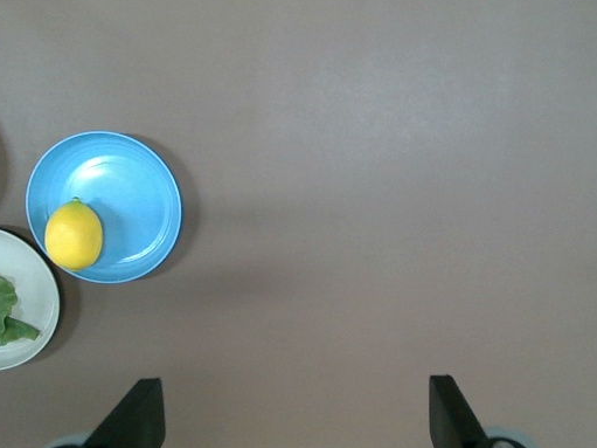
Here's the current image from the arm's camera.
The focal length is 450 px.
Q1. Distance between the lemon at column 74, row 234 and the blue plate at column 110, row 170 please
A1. 9.9 cm.

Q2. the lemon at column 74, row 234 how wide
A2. 7.3 cm.

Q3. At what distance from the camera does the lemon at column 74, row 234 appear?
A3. 54.9 cm.

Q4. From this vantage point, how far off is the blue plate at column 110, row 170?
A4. 59.8 cm.

